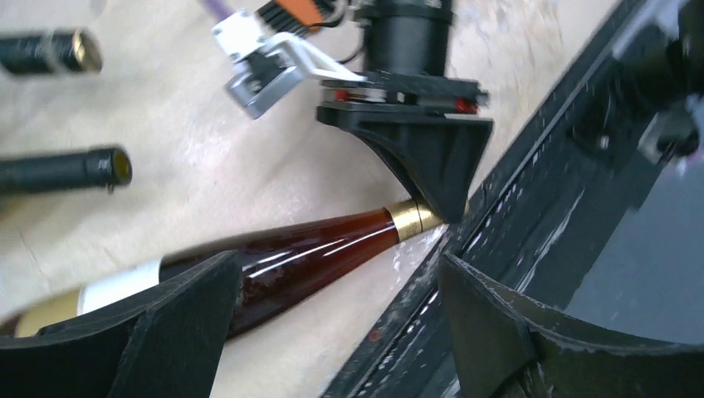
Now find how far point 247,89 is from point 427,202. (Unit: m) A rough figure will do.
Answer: Roughly 0.15m in a straight line.
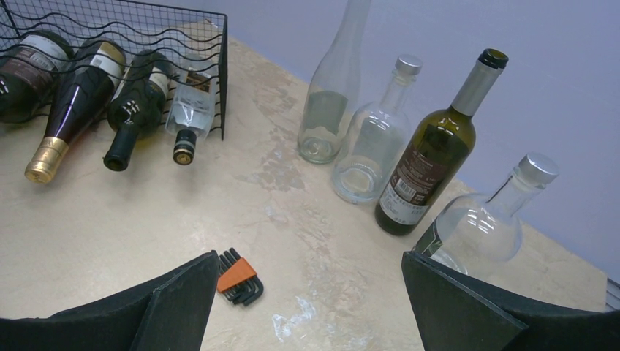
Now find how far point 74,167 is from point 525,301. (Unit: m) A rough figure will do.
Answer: Roughly 0.58m in a straight line.
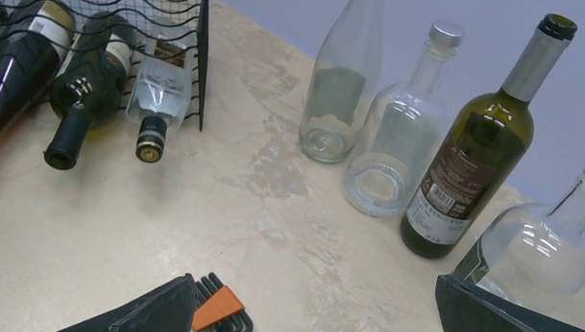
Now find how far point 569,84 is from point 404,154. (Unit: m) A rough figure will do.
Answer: Roughly 0.26m in a straight line.
